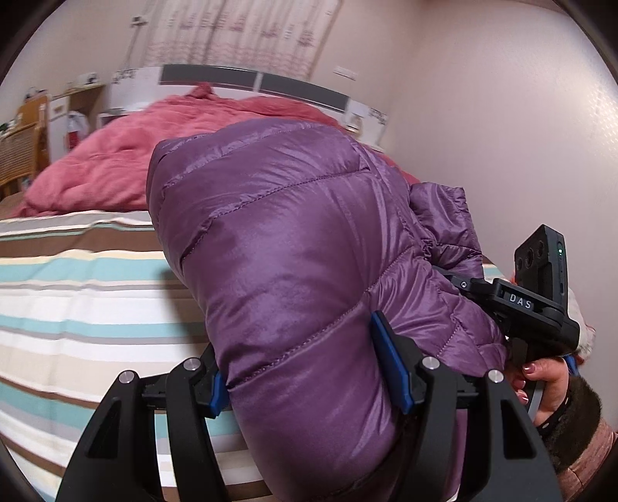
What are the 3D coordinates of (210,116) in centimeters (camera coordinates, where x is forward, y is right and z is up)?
(106.5, -54.0, 79.3)

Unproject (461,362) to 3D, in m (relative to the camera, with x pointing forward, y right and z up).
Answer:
(0.125, 0.105, -0.070)

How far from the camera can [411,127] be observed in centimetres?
191.6

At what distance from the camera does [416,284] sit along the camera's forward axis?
0.151 meters

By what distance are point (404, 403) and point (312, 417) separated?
0.034 meters

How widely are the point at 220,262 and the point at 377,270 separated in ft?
0.291

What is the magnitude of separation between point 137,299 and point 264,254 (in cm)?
28.8

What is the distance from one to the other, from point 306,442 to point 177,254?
0.109 metres

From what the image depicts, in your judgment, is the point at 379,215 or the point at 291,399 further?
the point at 379,215

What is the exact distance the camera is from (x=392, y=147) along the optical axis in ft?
7.301

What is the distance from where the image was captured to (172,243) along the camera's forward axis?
0.116 m

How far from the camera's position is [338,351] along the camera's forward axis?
92mm

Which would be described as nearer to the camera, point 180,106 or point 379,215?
point 379,215

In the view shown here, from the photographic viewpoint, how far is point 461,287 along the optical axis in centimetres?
18.4

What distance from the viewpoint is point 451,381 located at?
0.065 meters

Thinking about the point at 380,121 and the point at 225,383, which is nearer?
the point at 225,383

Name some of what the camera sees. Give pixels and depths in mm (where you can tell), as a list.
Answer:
- pink-red duvet (116,162): 527 mm
- bed (77,309)
- purple quilted jacket (294,247): 105 mm

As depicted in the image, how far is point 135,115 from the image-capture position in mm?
808
